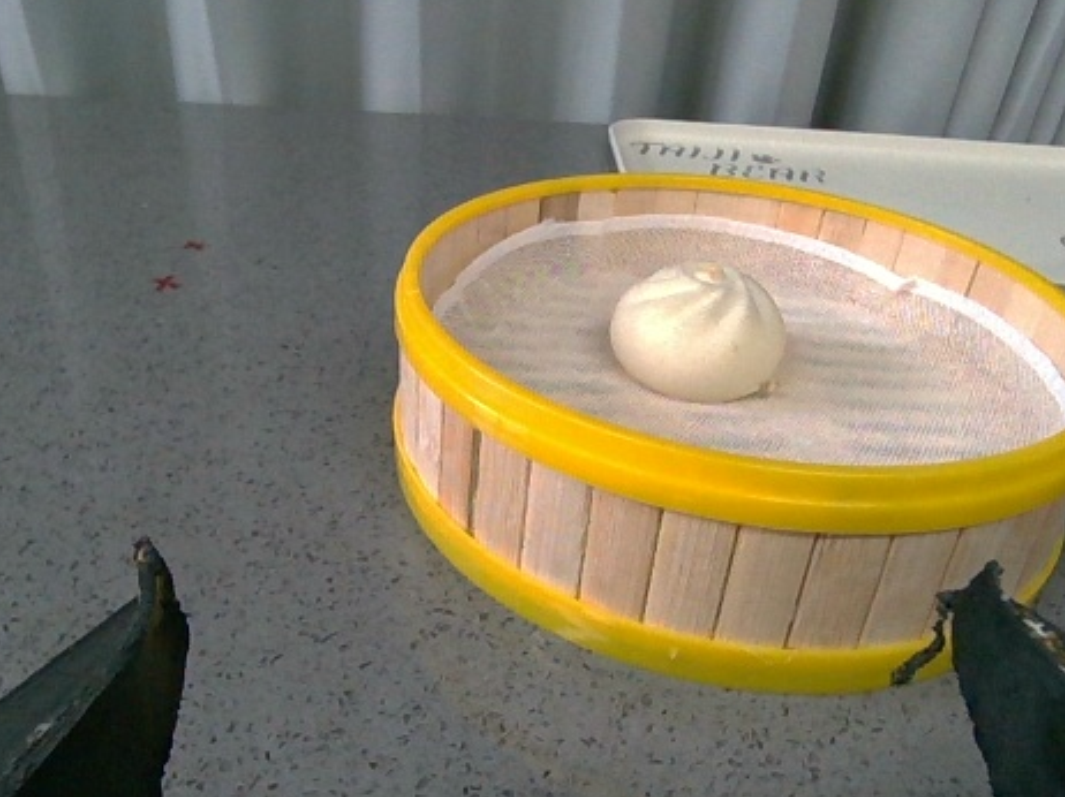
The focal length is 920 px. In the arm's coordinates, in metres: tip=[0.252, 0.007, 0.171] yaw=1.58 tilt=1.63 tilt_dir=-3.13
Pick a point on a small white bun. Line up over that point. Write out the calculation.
Small white bun: pixel (697, 330)
Going straight down, the gripper lands: below the picture
Gap right in the picture ≈ 0.061 m
Gap up in the picture ≈ 0.189 m
Picture right, in the arm's axes = (cos(yaw), sin(yaw)) = (cos(1.58), sin(1.58)) = (-0.009, 1.000)
Picture up, in the arm's axes = (-sin(yaw), cos(yaw)) = (-1.000, -0.009)
Move = gap right × picture right + gap up × picture up = 0.061 × (-0.009, 1.000) + 0.189 × (-1.000, -0.009) = (-0.190, 0.059) m
Goal = tip + move = (0.252, 0.007) + (-0.190, 0.059) = (0.062, 0.066) m
Length of the move = √((-0.190)² + 0.059²) = 0.199 m
Lined up before the move (within 0.02 m)? 0.199 ≥ 0.02, so no
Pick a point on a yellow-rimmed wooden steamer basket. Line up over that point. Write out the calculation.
Yellow-rimmed wooden steamer basket: pixel (752, 572)
Going straight down, the gripper lands: below the picture
Gap right in the picture ≈ 0.057 m
Gap up in the picture ≈ 0.094 m
Picture right, in the arm's axes = (cos(yaw), sin(yaw)) = (cos(1.58), sin(1.58)) = (-0.009, 1.000)
Picture up, in the arm's axes = (-sin(yaw), cos(yaw)) = (-1.000, -0.009)
Move = gap right × picture right + gap up × picture up = 0.057 × (-0.009, 1.000) + 0.094 × (-1.000, -0.009) = (-0.095, 0.056) m
Goal = tip + move = (0.252, 0.007) + (-0.095, 0.056) = (0.157, 0.063) m
Length of the move = √((-0.095)² + 0.056²) = 0.110 m
Lined up before the move (within 0.02 m)? 0.110 ≥ 0.02, so no
